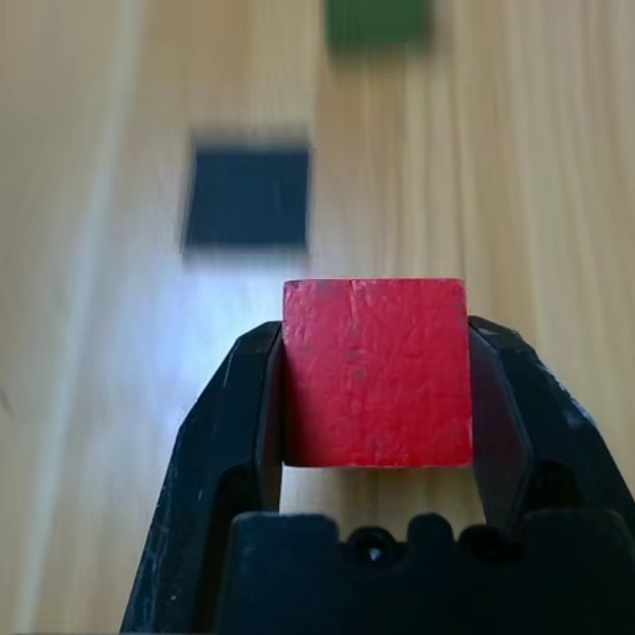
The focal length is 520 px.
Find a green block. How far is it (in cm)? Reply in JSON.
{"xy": [357, 23], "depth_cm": 21.1}
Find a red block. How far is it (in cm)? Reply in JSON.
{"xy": [379, 397], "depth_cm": 11.2}
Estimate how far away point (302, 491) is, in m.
0.16
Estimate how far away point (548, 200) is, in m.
0.19
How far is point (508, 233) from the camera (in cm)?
18.6
